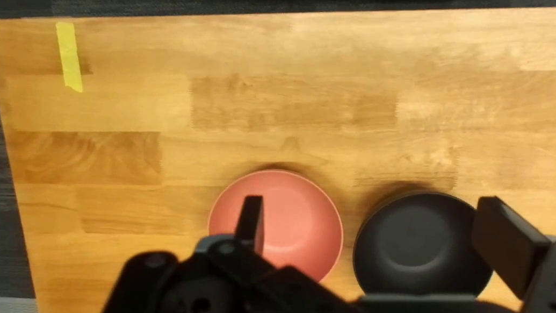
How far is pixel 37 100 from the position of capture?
56.1cm

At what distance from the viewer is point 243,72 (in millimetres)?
514

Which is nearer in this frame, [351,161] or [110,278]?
[351,161]

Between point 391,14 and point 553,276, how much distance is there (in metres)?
0.44

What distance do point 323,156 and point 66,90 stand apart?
360mm

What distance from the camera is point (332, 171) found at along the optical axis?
529mm

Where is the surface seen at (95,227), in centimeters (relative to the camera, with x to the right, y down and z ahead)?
(-27.1, 10.5, 59.5)

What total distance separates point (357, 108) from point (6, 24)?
476 millimetres

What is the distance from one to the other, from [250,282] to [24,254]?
1743mm

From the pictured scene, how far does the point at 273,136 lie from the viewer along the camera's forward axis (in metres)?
0.53

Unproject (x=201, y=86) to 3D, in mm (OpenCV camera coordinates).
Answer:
(-100, -91, 526)

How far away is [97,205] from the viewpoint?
0.59 metres

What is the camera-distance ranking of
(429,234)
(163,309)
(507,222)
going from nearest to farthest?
(163,309)
(507,222)
(429,234)

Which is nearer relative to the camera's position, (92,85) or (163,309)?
(163,309)

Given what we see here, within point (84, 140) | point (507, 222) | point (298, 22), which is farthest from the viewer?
point (84, 140)

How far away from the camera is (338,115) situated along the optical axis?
0.51 m

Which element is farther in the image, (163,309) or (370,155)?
(370,155)

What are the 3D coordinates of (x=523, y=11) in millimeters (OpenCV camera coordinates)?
(287, -170, 454)

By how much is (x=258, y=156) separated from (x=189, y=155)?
96 millimetres

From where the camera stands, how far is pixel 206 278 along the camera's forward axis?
0.11 metres

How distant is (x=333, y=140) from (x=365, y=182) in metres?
0.07

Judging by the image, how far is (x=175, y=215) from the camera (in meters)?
0.57

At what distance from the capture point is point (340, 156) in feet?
1.72
